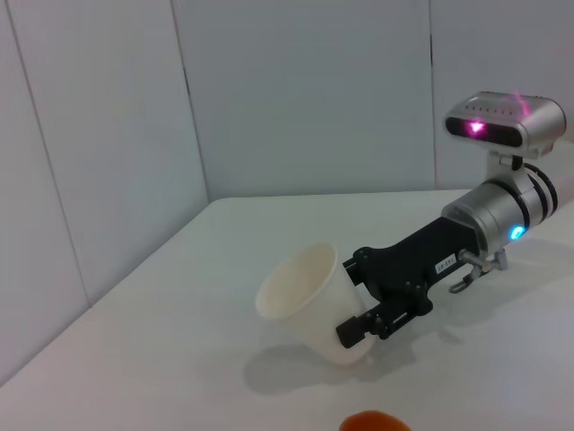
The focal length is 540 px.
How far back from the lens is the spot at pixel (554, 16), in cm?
73.3 cm.
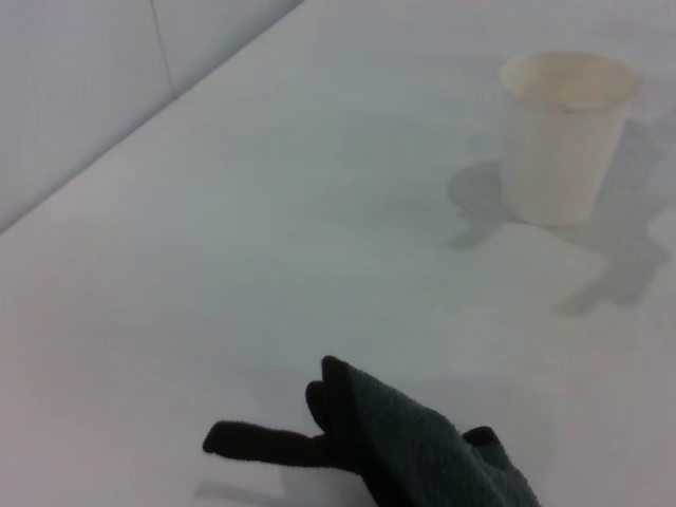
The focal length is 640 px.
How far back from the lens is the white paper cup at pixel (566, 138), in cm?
33.4 cm.
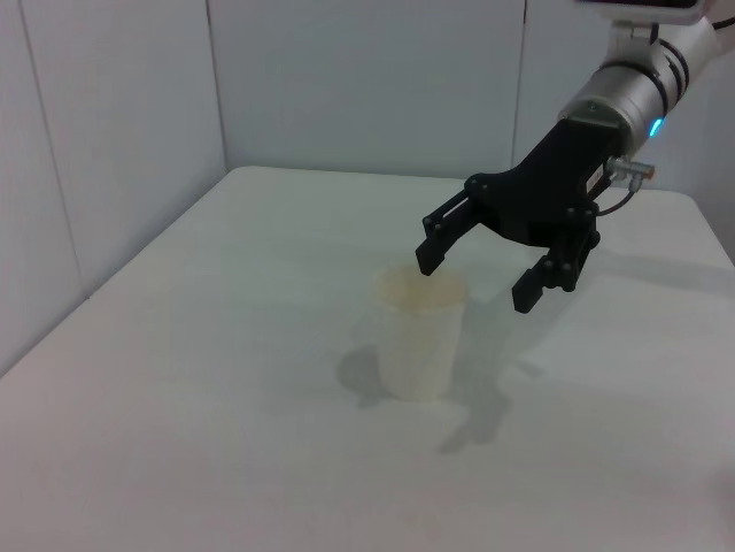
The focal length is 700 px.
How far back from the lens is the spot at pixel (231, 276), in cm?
68.3 cm.
